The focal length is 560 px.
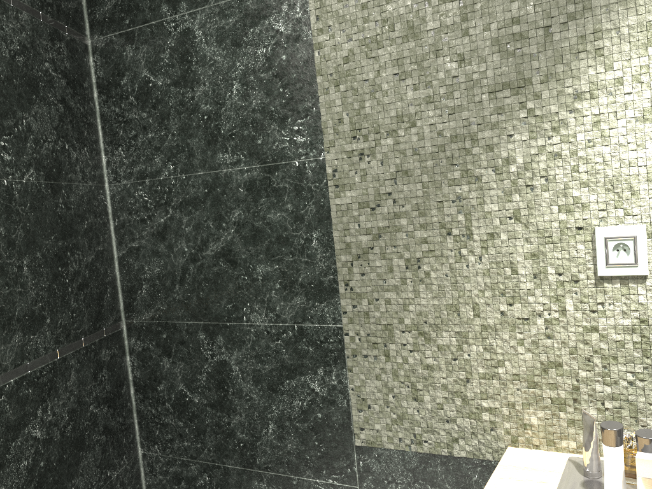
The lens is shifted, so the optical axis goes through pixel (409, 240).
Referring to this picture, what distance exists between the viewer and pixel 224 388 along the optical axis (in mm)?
2066

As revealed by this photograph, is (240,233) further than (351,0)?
Yes

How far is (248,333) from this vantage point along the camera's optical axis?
6.53 ft

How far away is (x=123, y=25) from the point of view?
2092mm

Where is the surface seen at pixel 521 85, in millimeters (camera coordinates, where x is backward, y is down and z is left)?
(-1499, -417, -303)

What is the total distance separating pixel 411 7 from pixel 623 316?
3.42 ft

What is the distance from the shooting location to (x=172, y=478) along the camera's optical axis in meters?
2.23

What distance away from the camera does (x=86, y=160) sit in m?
2.09

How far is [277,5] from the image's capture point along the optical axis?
1.80 meters

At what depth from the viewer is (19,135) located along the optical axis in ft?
5.63

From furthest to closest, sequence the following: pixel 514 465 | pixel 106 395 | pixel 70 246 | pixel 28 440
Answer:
pixel 106 395 > pixel 70 246 > pixel 28 440 > pixel 514 465

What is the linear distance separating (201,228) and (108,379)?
0.69 metres

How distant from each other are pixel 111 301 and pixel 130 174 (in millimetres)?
505

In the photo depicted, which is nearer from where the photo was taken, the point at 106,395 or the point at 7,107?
the point at 7,107

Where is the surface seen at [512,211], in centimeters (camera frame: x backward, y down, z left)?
(-154, -8, -29)

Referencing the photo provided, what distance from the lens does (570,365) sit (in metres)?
1.52

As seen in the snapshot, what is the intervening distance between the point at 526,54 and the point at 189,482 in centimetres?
200

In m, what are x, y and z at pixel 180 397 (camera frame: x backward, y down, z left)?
(-2.17, 0.61, 0.89)

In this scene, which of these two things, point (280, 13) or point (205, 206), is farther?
point (205, 206)

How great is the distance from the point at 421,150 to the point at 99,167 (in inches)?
53.6

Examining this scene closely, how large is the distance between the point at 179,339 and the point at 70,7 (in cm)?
131

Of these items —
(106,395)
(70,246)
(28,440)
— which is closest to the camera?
(28,440)

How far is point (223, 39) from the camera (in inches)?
74.9
